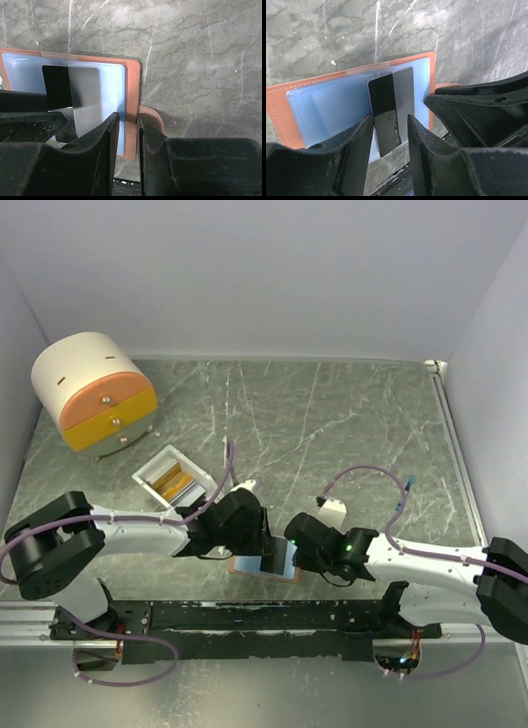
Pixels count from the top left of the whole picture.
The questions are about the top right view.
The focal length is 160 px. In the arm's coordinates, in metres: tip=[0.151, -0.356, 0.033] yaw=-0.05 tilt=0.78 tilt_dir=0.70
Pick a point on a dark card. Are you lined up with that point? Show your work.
Dark card: at (388, 102)
Going straight down, the gripper lands at: (388, 112)
Gap right in the image ≈ 0.001 m
Gap up in the image ≈ 0.011 m
Image right, in the arm's axes = (cos(yaw), sin(yaw)) = (cos(-0.05), sin(-0.05)) = (0.999, -0.050)
Image up, in the arm's axes = (-sin(yaw), cos(yaw)) = (0.050, 0.999)
Move = gap right · image right + gap up · image up = 0.001 · (0.999, -0.050) + 0.011 · (0.050, 0.999) = (0.002, 0.011) m
Goal = tip + move = (0.151, -0.356) + (0.002, 0.011) = (0.153, -0.345) m
Distance to move = √(0.002² + 0.011²) = 0.011 m
Lined up (within 0.02 m)? 0.011 < 0.02, so yes
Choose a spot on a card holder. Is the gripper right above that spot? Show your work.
Card holder: at (339, 106)
Going straight down, the gripper lands at: (388, 112)
Gap right in the image ≈ -0.045 m
Gap up in the image ≈ 0.017 m
Image right, in the arm's axes = (cos(yaw), sin(yaw)) = (cos(-0.05), sin(-0.05)) = (0.999, -0.050)
Image up, in the arm's axes = (-sin(yaw), cos(yaw)) = (0.050, 0.999)
Move = gap right · image right + gap up · image up = -0.045 · (0.999, -0.050) + 0.017 · (0.050, 0.999) = (-0.044, 0.019) m
Goal = tip + move = (0.151, -0.356) + (-0.044, 0.019) = (0.107, -0.337) m
Distance to move = √((-0.044)² + 0.019²) = 0.048 m
Lined up (within 0.02 m)? 0.048 ≥ 0.02, so no
